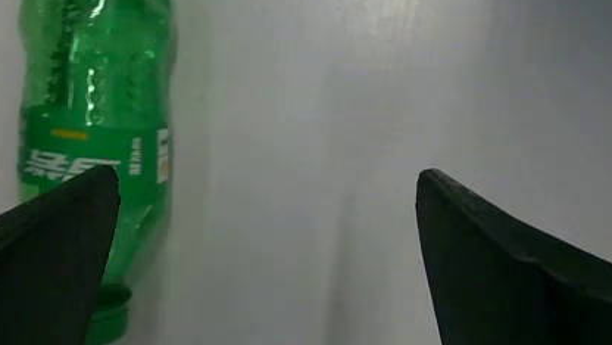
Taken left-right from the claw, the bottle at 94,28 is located 69 millimetres to the left.
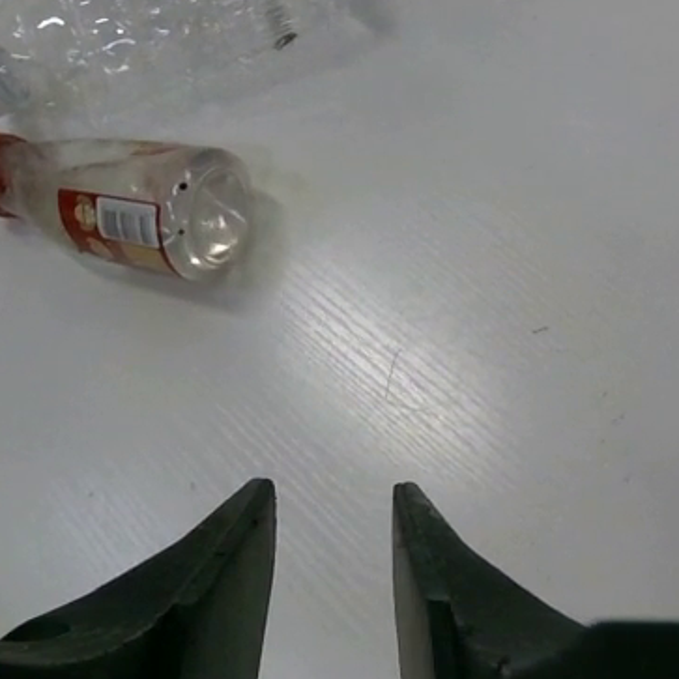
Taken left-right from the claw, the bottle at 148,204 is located 80 millimetres to the left.
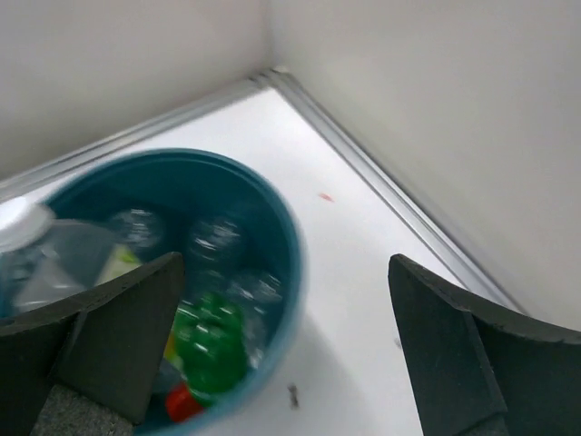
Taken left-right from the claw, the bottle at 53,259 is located 172 millimetres to the left.
